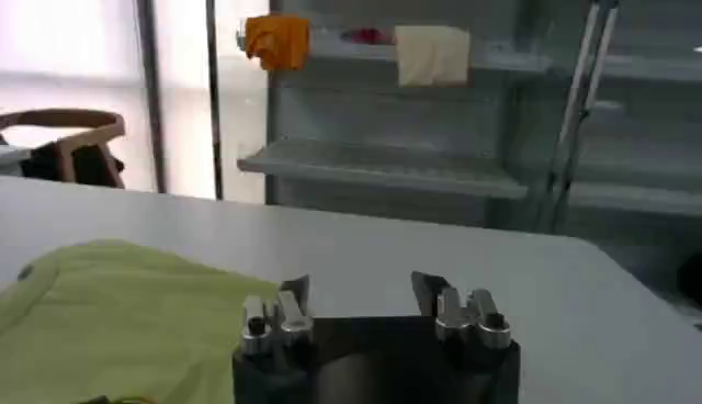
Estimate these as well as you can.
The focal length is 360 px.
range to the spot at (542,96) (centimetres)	116.7
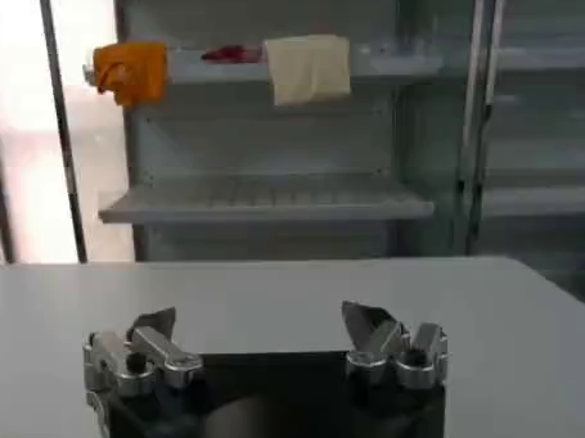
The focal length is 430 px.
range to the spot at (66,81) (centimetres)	159.2
